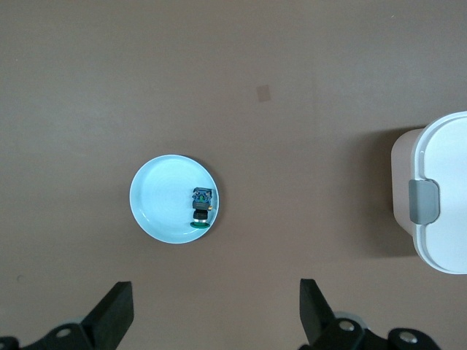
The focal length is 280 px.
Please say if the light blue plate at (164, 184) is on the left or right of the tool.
left

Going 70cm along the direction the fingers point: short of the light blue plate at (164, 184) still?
nope

